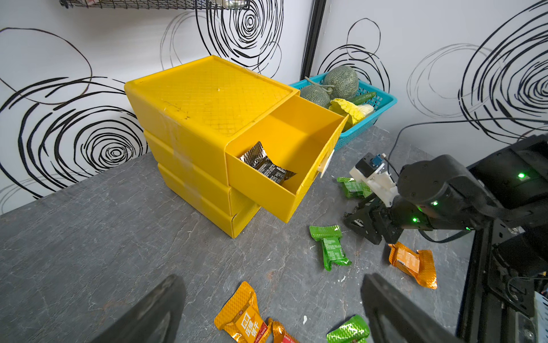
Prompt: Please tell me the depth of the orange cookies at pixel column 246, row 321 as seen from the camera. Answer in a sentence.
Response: The orange cookies at pixel column 246, row 321 lies at roughly 28.4 cm from the camera.

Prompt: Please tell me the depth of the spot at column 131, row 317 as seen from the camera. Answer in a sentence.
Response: The spot at column 131, row 317 lies at roughly 6.5 cm from the camera.

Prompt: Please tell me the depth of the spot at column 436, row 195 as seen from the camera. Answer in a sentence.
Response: The spot at column 436, row 195 lies at roughly 22.9 cm from the camera.

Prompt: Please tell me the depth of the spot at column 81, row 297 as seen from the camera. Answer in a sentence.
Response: The spot at column 81, row 297 lies at roughly 29.7 cm from the camera.

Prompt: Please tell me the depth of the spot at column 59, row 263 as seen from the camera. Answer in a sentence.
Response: The spot at column 59, row 263 lies at roughly 32.4 cm from the camera.

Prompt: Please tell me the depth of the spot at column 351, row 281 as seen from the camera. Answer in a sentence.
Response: The spot at column 351, row 281 lies at roughly 35.3 cm from the camera.

